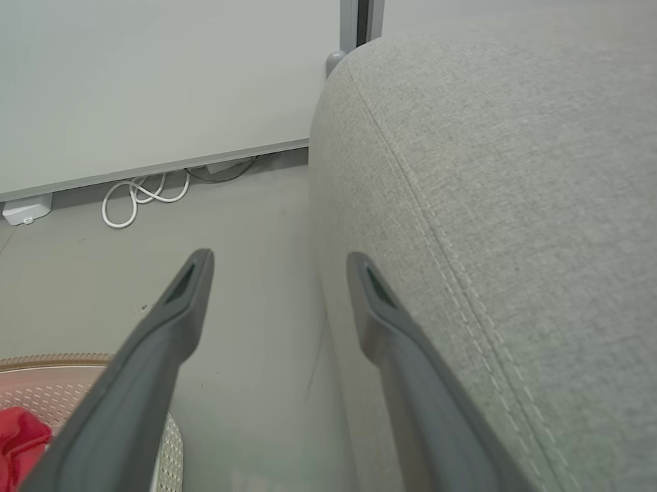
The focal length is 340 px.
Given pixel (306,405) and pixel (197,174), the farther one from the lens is pixel (197,174).
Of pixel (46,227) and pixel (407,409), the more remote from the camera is pixel (46,227).
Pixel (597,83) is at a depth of 20.2 centimeters.
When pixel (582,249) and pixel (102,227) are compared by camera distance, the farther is pixel (102,227).
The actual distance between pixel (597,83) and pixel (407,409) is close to 23.1 centimeters.
